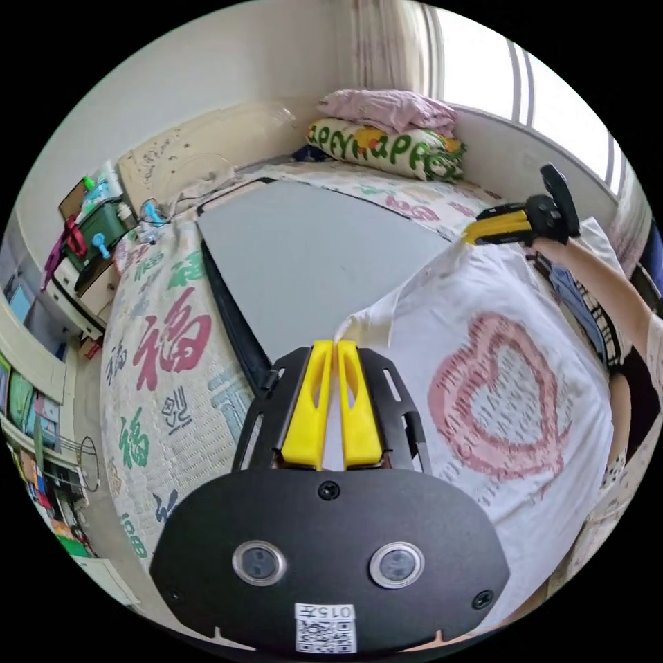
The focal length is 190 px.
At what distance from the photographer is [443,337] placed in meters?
0.317

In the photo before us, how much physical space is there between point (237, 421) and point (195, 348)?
204mm

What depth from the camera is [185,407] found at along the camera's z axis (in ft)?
0.962

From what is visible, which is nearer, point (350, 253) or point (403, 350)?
point (403, 350)

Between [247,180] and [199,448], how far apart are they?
5.465 ft

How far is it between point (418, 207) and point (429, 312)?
2.039 feet

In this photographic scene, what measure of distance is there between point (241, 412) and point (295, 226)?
55.0 cm

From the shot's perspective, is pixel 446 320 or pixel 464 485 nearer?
pixel 464 485

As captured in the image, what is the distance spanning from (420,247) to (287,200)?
615mm

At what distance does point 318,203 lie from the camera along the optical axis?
2.228 ft

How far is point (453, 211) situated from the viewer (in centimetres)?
70.0

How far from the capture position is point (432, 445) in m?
0.223

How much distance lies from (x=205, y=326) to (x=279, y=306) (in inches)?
7.63

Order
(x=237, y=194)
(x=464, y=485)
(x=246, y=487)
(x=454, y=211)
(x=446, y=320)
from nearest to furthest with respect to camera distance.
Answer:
(x=246, y=487), (x=464, y=485), (x=446, y=320), (x=454, y=211), (x=237, y=194)

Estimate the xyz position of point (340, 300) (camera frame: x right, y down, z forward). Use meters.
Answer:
(0.018, -0.061, 0.376)

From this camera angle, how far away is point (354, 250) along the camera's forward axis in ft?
1.551

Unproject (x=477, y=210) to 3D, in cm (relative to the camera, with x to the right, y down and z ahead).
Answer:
(79.2, -67.6, 76.3)

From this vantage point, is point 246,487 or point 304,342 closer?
point 246,487

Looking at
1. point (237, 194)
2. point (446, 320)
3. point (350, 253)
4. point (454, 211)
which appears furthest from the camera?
point (237, 194)

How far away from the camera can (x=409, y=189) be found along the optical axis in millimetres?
855

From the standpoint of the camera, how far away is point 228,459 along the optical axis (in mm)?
239

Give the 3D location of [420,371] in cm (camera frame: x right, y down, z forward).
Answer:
(14.2, 6.3, 28.7)

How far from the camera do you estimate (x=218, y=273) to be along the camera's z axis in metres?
0.485
